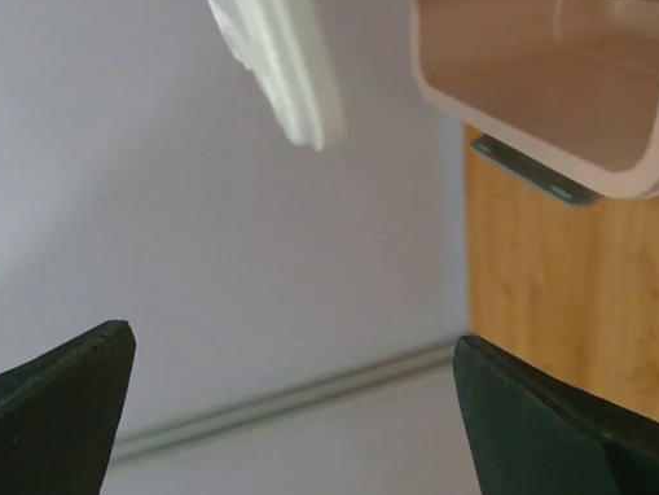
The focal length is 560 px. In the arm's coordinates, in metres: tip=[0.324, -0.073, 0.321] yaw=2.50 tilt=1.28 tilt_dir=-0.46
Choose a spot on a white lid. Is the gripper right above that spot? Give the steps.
White lid: pixel (273, 44)
Spot straight below the gripper: right of the image
Gap right in the image: about -0.093 m
Gap up in the image: about 0.018 m
Image right, in the arm's axes = (cos(yaw), sin(yaw)) = (cos(2.50), sin(2.50)) = (-0.801, 0.598)
Image up, in the arm's axes = (-sin(yaw), cos(yaw)) = (-0.598, -0.801)
Move = gap right * image right + gap up * image up = -0.093 * (-0.801, 0.598) + 0.018 * (-0.598, -0.801) = (0.064, -0.070) m
Target = tip + move = (0.324, -0.073) + (0.064, -0.070) = (0.388, -0.143) m
Distance to move = sqrt(0.064^2 + (-0.070)^2) = 0.095 m
Lined up (within 0.02 m)? 0.095 >= 0.02, so no
